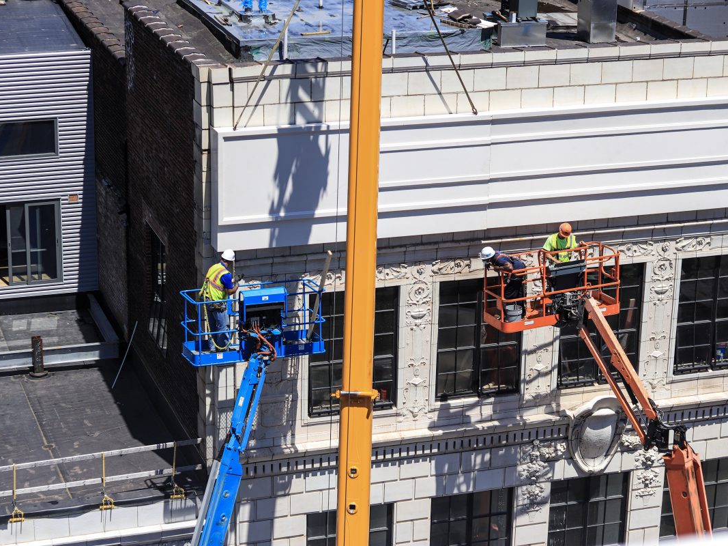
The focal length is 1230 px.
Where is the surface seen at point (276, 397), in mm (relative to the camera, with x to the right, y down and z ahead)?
(-1811, 2582, 25512)

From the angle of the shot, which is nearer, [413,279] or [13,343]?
[413,279]

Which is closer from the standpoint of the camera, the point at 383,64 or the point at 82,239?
the point at 383,64

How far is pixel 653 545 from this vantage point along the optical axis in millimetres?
29482

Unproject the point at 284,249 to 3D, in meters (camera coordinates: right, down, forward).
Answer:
(-1.59, -0.47, 24.72)

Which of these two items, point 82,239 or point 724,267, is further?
point 82,239

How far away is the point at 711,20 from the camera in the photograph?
35676 mm

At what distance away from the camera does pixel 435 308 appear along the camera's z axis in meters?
26.3

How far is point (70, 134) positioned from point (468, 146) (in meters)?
14.3

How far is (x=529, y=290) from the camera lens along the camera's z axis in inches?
1043

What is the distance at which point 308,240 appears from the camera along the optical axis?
2470cm

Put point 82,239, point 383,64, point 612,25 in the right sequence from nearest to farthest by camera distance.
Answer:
point 383,64
point 612,25
point 82,239

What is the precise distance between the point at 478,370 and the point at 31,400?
442 inches

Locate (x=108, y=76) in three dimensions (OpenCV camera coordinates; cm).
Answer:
(-680, -522, 3271)

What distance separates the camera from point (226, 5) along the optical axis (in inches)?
1146

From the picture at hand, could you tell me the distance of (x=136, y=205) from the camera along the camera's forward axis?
30.5 m

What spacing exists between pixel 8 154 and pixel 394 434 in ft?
48.1

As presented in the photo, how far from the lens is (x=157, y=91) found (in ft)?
88.6

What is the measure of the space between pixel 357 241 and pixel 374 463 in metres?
7.35

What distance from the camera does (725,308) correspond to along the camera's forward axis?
28.7 m

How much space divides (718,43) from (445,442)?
10.4 metres

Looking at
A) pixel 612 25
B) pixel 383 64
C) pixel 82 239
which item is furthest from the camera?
pixel 82 239

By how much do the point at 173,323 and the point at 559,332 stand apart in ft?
28.2
